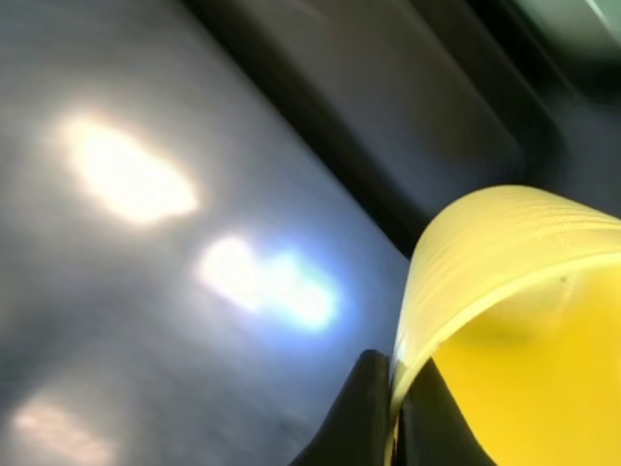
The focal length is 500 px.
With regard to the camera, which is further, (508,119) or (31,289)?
(31,289)

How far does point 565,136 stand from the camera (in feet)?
0.777

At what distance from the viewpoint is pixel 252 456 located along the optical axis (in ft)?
0.925

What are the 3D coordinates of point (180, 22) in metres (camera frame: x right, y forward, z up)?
(-0.059, 0.234, 0.097)

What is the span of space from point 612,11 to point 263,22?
0.550ft

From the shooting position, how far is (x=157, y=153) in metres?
0.247

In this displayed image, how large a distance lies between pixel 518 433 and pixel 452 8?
18.8 cm

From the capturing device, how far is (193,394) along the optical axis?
10.79 inches

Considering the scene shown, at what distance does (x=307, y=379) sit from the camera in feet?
0.893

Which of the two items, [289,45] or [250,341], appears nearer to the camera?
[289,45]

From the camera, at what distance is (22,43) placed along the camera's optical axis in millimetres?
239

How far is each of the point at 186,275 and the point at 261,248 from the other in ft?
0.133

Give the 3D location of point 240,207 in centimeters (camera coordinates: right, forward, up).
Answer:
(-3.4, 25.2, 1.3)

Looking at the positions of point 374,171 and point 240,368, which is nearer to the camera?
point 374,171

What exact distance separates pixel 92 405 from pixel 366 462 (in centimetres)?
25.1

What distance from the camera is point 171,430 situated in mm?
278

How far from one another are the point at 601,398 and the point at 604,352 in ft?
0.041

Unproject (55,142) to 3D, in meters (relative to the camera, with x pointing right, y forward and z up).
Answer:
(-0.119, 0.247, 0.042)

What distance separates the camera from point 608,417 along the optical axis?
4.70 inches

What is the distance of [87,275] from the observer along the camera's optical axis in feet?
0.854

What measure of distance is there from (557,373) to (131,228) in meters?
0.203
